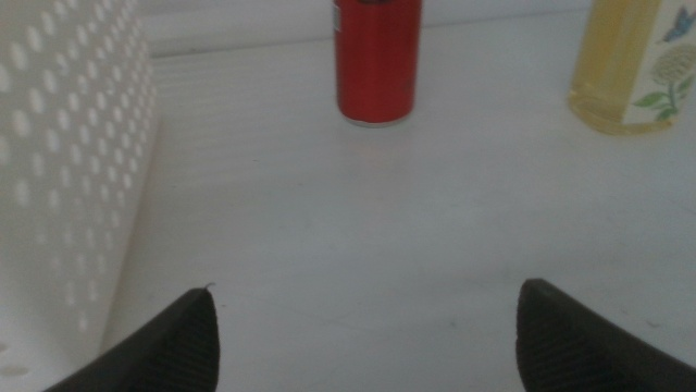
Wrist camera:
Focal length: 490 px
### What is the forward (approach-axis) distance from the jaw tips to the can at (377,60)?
219mm

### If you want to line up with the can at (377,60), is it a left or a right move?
Right

